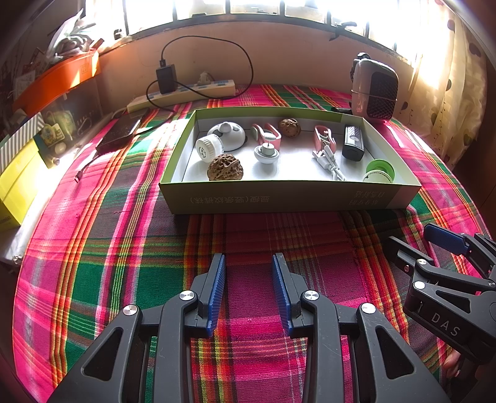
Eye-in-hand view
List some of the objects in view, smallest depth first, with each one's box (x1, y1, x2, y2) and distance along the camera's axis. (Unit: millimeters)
green cardboard box: [159, 107, 421, 214]; 127 mm
brown walnut: [207, 154, 243, 181]; 152 mm
green round container: [366, 159, 395, 180]; 155 mm
white round plastic device: [195, 134, 224, 163]; 177 mm
white round plastic device: [254, 143, 279, 164]; 183 mm
black rectangular device: [342, 126, 364, 162]; 188 mm
white cable: [312, 145, 347, 181]; 191 mm
white round plastic device: [207, 122, 246, 152]; 204 mm
pink plastic clip: [314, 125, 337, 154]; 211 mm
brown walnut: [278, 118, 301, 138]; 212 mm
black portable speaker: [350, 53, 398, 122]; 235 mm
black rectangular device: [96, 108, 149, 155]; 242 mm
black power adapter: [156, 60, 177, 94]; 314 mm
white power strip: [127, 80, 235, 113]; 343 mm

